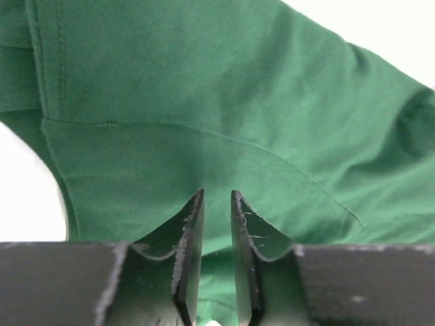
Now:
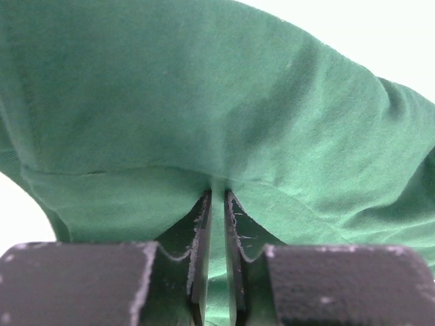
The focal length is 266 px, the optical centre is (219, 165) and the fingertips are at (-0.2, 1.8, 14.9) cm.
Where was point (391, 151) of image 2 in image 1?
[365, 104]
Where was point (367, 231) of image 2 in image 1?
[357, 189]
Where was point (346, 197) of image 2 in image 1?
[334, 154]
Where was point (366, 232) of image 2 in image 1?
[356, 190]
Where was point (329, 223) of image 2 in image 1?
[322, 185]
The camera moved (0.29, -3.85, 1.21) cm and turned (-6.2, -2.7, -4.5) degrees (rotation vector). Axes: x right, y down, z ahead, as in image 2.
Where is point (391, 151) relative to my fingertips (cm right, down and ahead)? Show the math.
In image 1: (365, 104)
Lens distortion: small
Corrected for the turn = (365, 104) rotated by (6.2, 2.7, 4.5) degrees = (392, 84)
Disparity in y = 84 - 151 = -67 px
Pixels from centre = 84 - 165 = -81 px
Depth = (focal length * move down - pixels from centre * move ahead) / disparity = (266 * (-3.85) - (-81) * 1.21) / (-67) = (-1024.1 - (-98.01)) / (-67) = -926.09 / (-67) = 13.8 cm
Right of the camera = (x - centre x) * depth / focal length = (391 - 219) * 13.8 / 266 = 8.9 cm
Down from the camera = (y - centre y) * depth / focal length = (151 - 165) * 13.8 / 266 = -0.7 cm
Offset = (right, down, depth) - fingertips = (8.9, -0.7, 13.8) - (-0.2, 1.8, 14.9) = (9.1, -2.5, -1.1) cm
Between the fingers? no
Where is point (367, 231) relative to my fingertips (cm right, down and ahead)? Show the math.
In image 1: (357, 189)
Lens distortion: small
Corrected for the turn = (357, 189) rotated by (6.2, 2.7, 4.5) degrees = (371, 172)
Disparity in y = 172 - 231 = -59 px
Pixels from centre = 172 - 165 = 7 px
Depth = (focal length * move down - pixels from centre * move ahead) / disparity = (266 * (-3.85) - 7 * 1.21) / (-59) = (-1024.1 - 8.47) / (-59) = -1032.57 / (-59) = 17.5 cm
Right of the camera = (x - centre x) * depth / focal length = (367 - 219) * 17.5 / 266 = 9.7 cm
Down from the camera = (y - centre y) * depth / focal length = (231 - 165) * 17.5 / 266 = 4.3 cm
Offset = (right, down, depth) - fingertips = (9.7, 4.3, 17.5) - (-0.2, 1.8, 14.9) = (9.9, 2.5, 2.6) cm
Between the fingers? no
